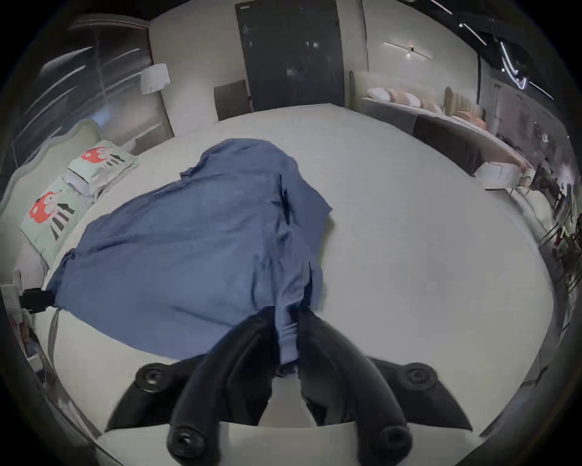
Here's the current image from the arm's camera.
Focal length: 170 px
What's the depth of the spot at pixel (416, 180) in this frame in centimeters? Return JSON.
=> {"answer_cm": 23}
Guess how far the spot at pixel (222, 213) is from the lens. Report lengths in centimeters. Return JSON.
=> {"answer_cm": 20}
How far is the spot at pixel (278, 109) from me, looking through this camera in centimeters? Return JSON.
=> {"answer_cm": 95}
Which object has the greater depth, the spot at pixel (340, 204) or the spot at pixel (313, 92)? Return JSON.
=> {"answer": "spot at pixel (313, 92)"}
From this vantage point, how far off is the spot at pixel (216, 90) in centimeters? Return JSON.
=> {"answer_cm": 133}
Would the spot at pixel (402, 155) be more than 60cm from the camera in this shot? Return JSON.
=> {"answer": false}
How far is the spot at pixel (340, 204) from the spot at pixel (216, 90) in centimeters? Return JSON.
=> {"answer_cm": 209}
